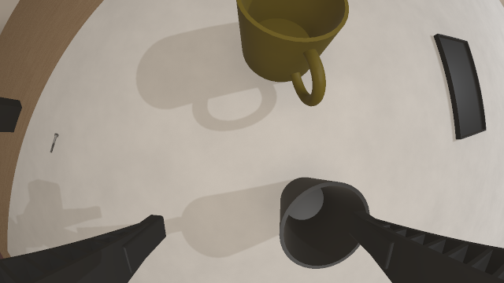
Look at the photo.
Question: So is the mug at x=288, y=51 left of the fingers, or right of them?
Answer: right

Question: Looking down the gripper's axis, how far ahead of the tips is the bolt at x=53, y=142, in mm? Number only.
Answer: 99

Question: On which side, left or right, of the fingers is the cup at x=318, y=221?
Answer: right

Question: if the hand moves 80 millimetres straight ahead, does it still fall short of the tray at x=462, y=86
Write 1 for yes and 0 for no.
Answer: 1

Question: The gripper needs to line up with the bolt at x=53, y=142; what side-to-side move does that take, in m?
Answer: left 0.304

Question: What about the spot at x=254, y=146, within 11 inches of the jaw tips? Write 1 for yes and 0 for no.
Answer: 1

